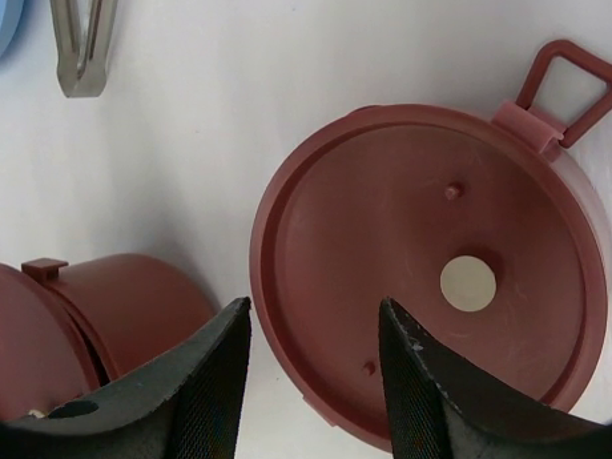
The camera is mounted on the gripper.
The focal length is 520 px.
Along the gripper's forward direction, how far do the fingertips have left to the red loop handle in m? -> ~0.121 meters
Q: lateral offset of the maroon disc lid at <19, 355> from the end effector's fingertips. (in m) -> Left by 0.175 meters
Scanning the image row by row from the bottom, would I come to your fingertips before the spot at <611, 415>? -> No
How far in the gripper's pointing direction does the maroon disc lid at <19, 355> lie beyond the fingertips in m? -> ~0.059 meters
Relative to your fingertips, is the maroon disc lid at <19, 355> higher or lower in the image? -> Lower
